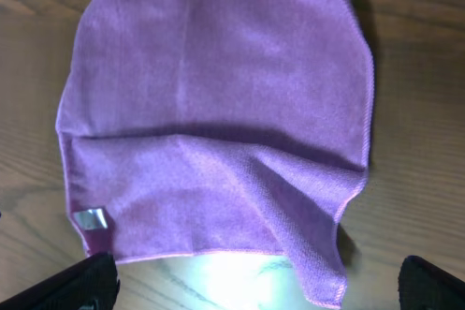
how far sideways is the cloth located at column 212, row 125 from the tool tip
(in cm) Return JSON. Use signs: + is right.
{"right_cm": -3.9}

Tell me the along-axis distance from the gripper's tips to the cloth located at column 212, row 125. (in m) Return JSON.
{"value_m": 0.195}

